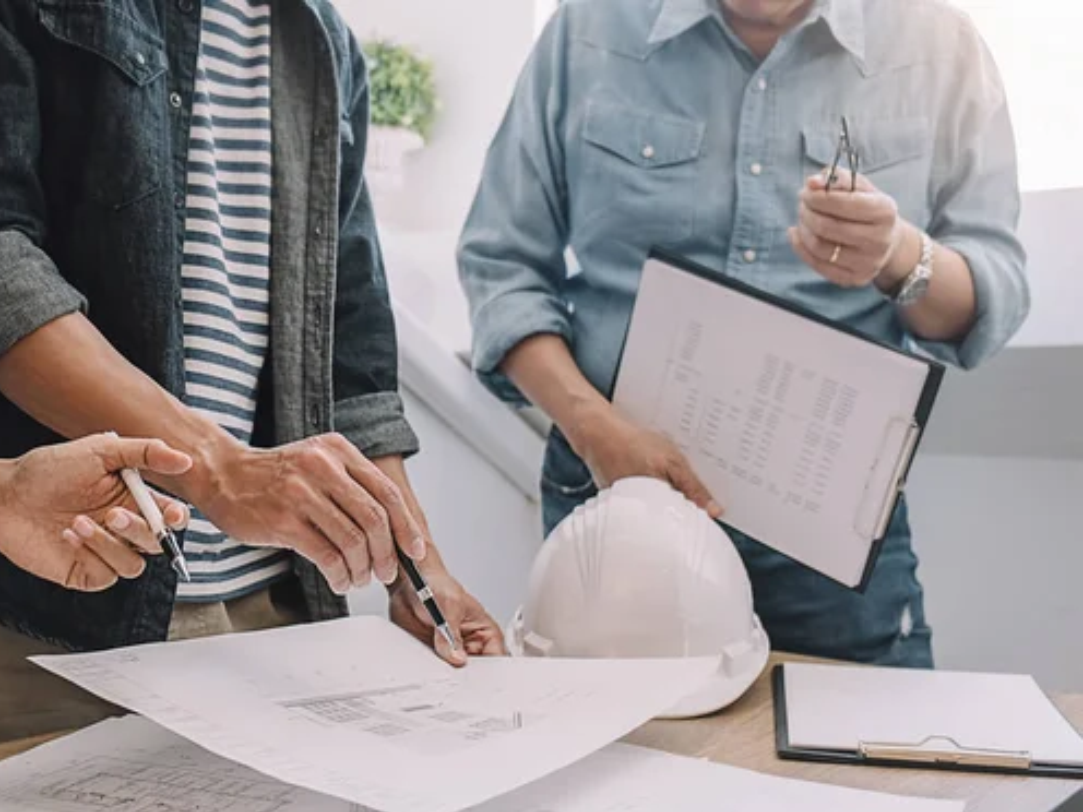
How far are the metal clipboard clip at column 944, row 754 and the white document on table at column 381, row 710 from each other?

~0.5 m

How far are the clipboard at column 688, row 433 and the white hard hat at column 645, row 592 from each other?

~0.3 m

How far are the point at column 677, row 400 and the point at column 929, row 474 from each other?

~0.8 m

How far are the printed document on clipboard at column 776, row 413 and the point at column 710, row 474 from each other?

~0.1 m

